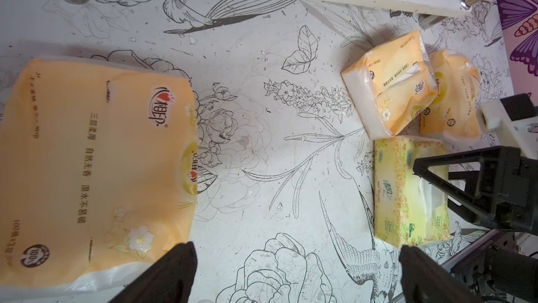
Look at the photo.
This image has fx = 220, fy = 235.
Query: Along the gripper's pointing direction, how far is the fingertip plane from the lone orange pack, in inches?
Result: Around 1.9 inches.
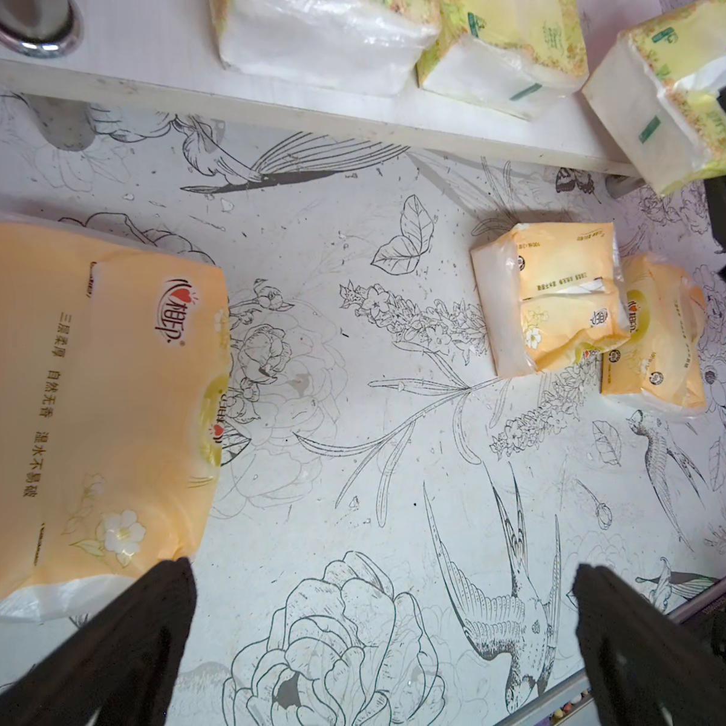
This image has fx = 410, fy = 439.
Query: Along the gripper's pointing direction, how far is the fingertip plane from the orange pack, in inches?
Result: Around 2.4 inches.
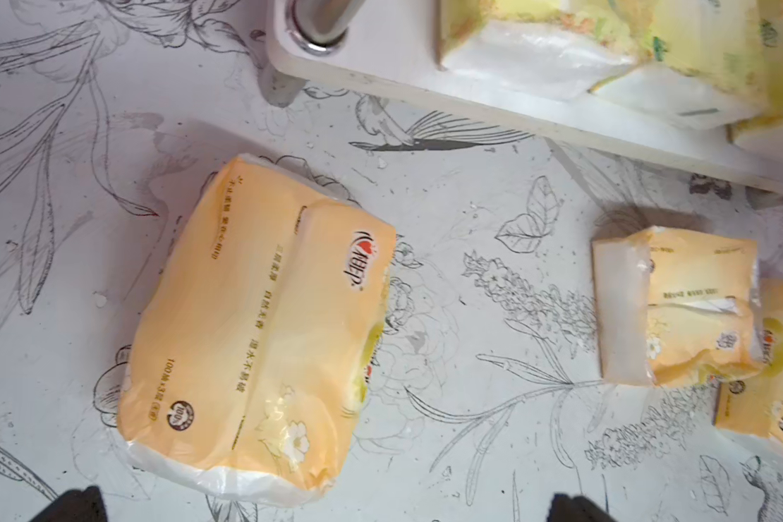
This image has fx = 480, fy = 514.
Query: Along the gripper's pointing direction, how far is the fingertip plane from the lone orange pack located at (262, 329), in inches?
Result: Around 4.3 inches.
